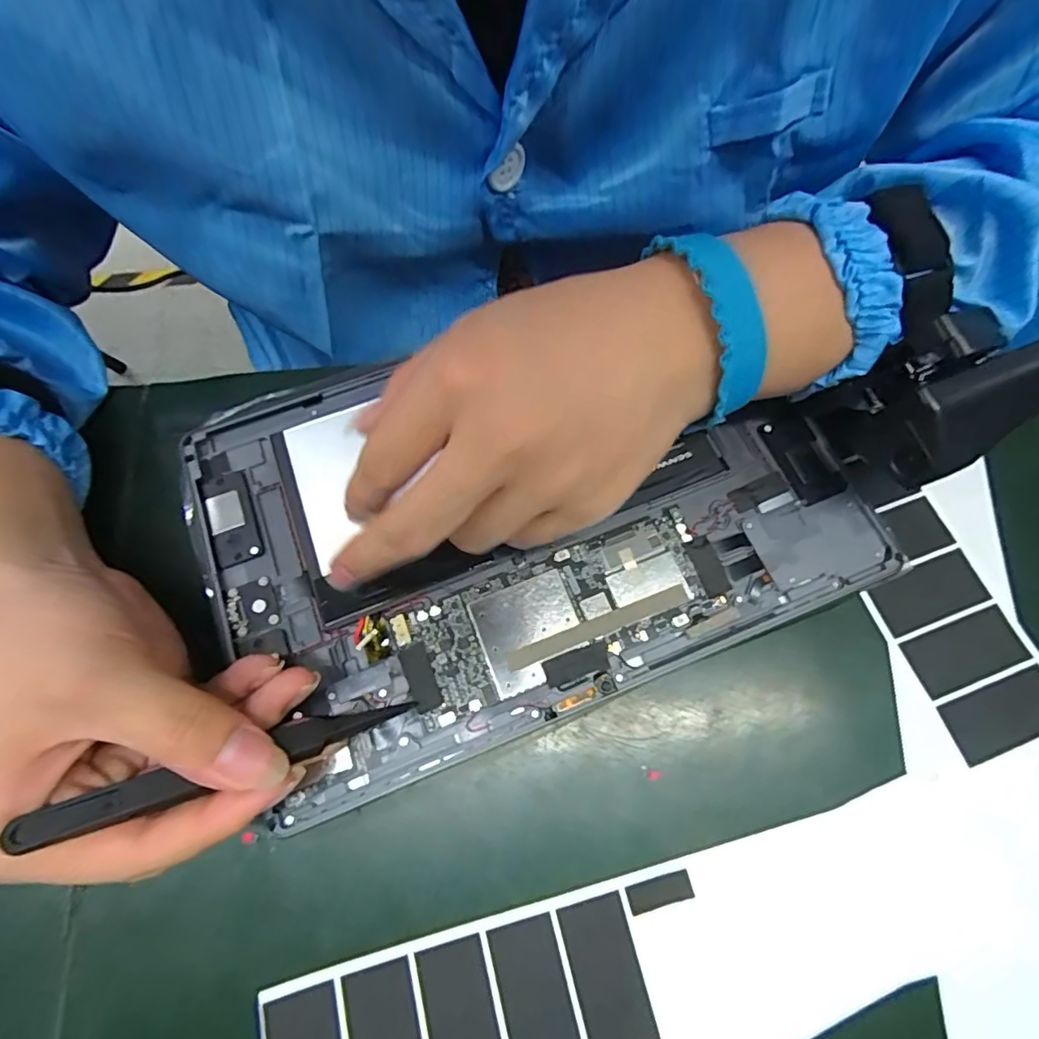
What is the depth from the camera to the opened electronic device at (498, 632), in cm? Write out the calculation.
Opposite edges: (266, 822), (901, 550)
True size across the view ≈ 28.1 cm
Apparent size = √((901 − 266)² + (822 − 550)²) = 691 px
Focal length ≈ 540 px
Depth = focal length × true size ÷ apparent size = 540 × 28.1 ÷ 691 = 22.0 cm
